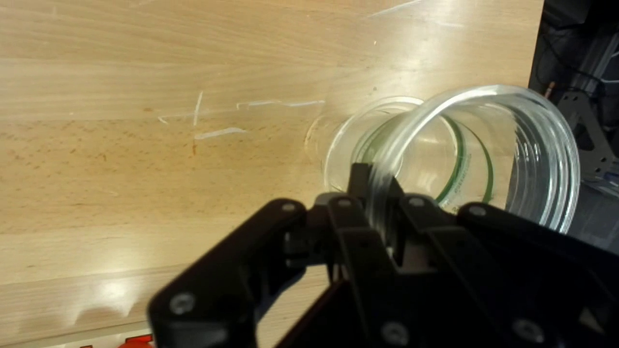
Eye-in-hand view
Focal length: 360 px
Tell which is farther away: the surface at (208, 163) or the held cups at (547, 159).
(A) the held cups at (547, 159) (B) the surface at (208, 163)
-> (B) the surface at (208, 163)
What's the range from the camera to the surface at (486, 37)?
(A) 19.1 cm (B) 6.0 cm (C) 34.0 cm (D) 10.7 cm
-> (C) 34.0 cm
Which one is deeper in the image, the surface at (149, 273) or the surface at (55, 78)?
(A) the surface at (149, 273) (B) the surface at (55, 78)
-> (A) the surface at (149, 273)
